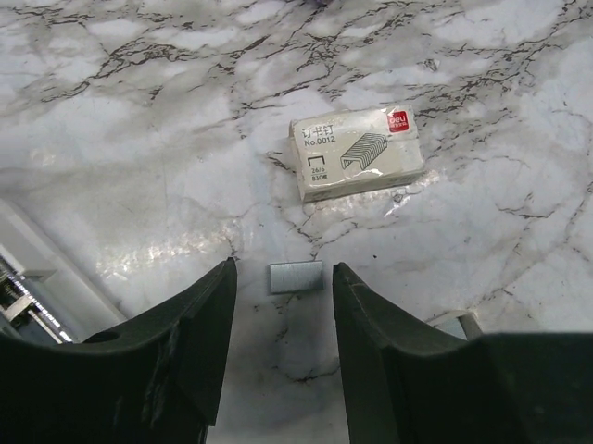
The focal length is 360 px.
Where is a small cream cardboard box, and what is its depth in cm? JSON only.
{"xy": [360, 153], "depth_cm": 15.2}
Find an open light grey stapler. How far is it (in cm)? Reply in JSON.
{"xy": [46, 264], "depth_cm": 13.6}
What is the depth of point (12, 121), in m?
0.155
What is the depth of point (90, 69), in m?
0.161
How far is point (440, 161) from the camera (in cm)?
17.3
